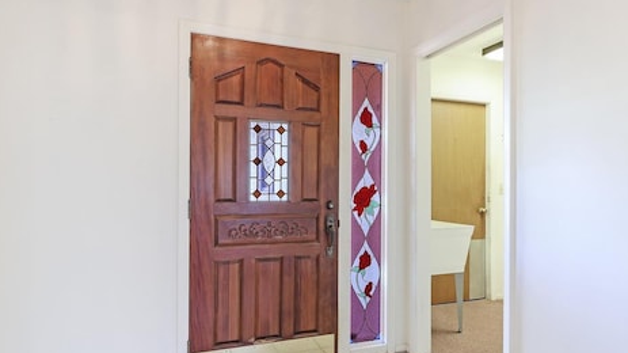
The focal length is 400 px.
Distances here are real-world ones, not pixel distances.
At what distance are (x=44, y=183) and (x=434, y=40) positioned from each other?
7.91 feet

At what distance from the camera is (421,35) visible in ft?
8.99

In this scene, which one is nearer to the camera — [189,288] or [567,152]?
[567,152]

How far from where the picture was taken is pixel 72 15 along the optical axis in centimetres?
220

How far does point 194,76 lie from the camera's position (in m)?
2.41

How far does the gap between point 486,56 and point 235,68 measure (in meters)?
2.77

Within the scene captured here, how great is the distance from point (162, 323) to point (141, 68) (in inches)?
57.3

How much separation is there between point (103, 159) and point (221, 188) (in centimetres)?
65

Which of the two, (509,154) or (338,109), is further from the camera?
(338,109)

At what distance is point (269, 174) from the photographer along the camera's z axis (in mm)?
2562

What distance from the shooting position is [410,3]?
9.47 ft

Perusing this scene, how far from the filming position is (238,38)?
2.50 meters

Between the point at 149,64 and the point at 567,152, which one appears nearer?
the point at 567,152

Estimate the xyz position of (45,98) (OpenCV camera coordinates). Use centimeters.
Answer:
(-139, -40, 215)

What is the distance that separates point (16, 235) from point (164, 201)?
72 cm

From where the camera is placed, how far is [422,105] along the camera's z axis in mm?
2786

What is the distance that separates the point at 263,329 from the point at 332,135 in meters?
1.34

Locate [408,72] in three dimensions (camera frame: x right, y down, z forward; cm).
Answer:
(69, -74, 285)

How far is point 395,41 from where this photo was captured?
114 inches

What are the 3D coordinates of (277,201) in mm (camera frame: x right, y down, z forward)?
(-232, 165, 2573)

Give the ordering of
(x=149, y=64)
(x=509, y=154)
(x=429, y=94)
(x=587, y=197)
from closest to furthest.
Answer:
1. (x=587, y=197)
2. (x=509, y=154)
3. (x=149, y=64)
4. (x=429, y=94)

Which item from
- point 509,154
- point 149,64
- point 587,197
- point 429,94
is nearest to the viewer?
point 587,197

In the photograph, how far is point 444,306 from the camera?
390 cm
